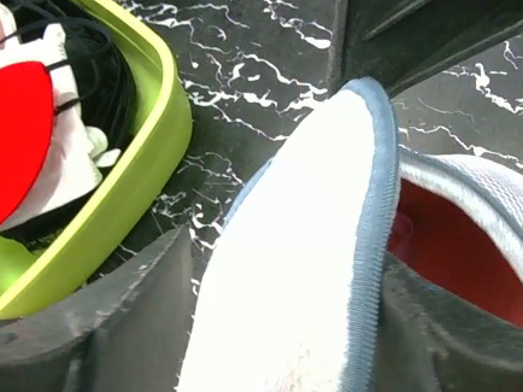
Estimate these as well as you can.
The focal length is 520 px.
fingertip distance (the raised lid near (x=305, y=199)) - 0.017 m
